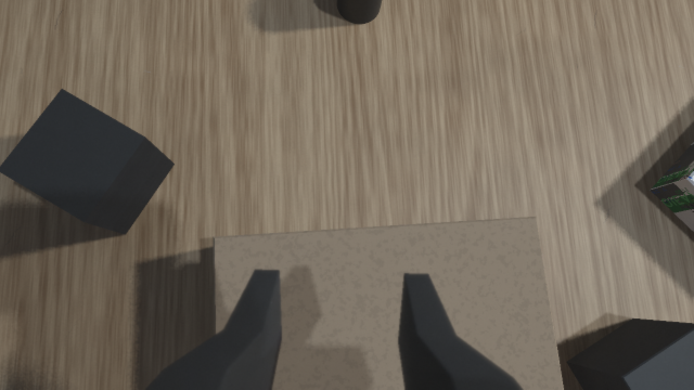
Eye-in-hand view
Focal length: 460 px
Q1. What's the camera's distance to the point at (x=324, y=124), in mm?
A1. 215 millimeters

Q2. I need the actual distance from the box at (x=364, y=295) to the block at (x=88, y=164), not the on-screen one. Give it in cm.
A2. 11.2 centimeters

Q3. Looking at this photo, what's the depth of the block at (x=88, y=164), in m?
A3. 0.167 meters

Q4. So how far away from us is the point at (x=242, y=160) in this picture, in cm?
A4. 20.9 centimeters

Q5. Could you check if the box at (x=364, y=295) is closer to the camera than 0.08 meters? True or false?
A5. false

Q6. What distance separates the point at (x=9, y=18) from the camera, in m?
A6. 0.215 meters

